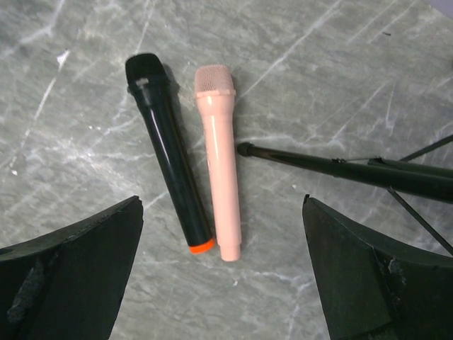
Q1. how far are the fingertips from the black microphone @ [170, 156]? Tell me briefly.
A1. roughly 18.9 cm

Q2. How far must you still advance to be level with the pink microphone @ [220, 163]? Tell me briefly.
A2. About 13.0 cm along the axis.

